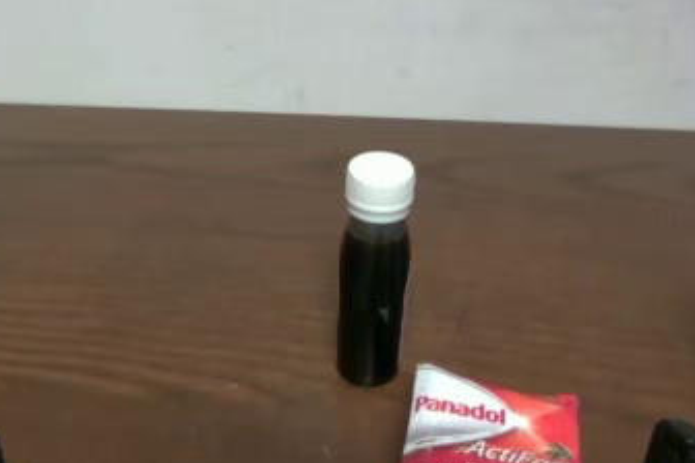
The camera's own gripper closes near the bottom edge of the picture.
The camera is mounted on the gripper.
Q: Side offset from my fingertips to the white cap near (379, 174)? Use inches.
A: 1.2 inches right, approximately.
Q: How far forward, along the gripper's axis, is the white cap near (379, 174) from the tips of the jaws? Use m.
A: 0.196 metres ahead.
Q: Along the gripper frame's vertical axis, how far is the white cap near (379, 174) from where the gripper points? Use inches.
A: You'd move 1.4 inches down.
